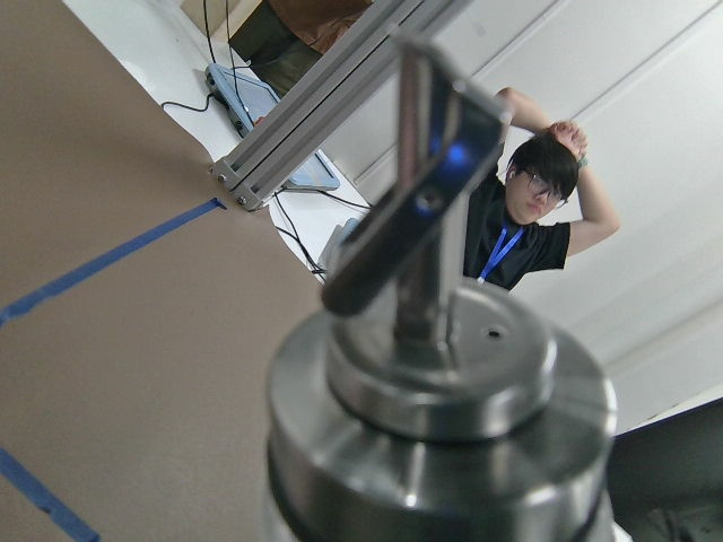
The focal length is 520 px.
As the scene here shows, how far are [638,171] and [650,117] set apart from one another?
0.226 metres

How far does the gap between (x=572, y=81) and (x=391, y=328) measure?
2404 mm

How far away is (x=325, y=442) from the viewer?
123mm

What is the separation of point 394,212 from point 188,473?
0.297 metres

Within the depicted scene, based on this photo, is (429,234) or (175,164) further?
(175,164)

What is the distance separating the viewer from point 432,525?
4.35 inches

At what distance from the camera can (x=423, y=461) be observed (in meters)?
0.118

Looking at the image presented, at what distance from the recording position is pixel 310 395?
0.438 feet

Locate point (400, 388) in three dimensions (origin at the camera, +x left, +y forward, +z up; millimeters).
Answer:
(-9, 120, -27)

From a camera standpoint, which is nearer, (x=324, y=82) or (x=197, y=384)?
(x=197, y=384)

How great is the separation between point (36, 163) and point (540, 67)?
222.6 centimetres

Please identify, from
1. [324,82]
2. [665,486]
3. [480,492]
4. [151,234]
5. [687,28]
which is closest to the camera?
[480,492]

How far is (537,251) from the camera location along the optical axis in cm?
164.9

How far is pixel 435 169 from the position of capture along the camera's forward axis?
11.2 centimetres

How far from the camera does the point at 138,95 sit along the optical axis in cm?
58.2

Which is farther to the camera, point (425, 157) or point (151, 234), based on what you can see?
point (151, 234)

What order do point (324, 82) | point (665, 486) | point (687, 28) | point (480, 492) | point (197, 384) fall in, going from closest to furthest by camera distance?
point (480, 492) < point (197, 384) < point (324, 82) < point (665, 486) < point (687, 28)

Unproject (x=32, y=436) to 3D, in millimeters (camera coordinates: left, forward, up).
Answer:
(180, 283, -91)

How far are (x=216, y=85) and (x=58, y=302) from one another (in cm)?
74.6

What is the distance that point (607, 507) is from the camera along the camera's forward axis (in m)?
0.140

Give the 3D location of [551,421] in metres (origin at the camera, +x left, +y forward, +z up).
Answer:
(-0.045, 0.126, -0.037)

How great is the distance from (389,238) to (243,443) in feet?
1.071

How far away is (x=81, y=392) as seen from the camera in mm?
320
